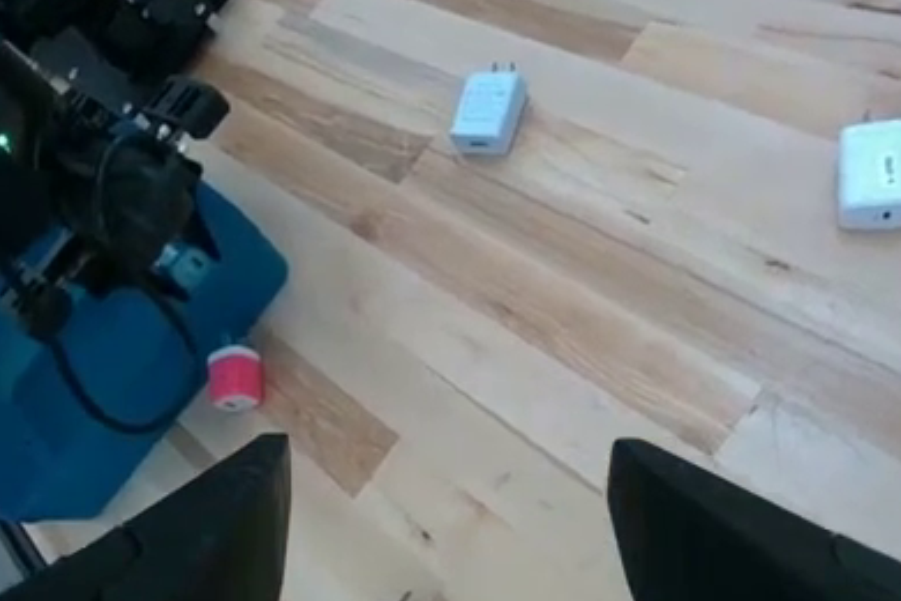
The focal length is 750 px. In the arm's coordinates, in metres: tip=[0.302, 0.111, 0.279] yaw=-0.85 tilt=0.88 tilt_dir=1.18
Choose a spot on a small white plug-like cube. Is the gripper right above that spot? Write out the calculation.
Small white plug-like cube: at (885, 149)
Going straight down, the gripper lands at: (704, 599)
Gap right in the image ≈ 0.114 m
Gap up in the image ≈ 0.197 m
Image right, in the arm's axes = (cos(yaw), sin(yaw)) = (cos(-0.85), sin(-0.85)) = (0.660, -0.751)
Image up, in the arm's axes = (-sin(yaw), cos(yaw)) = (0.751, 0.660)
Move = gap right × image right + gap up × image up = 0.114 × (0.660, -0.751) + 0.197 × (0.751, 0.660) = (0.223, 0.044) m
New position = tip + move = (0.302, 0.111) + (0.223, 0.044) = (0.525, 0.155) m
Length of the move = √(0.223² + 0.044²) = 0.227 m
Lined up (within 0.02 m)? 0.227 ≥ 0.02, so no
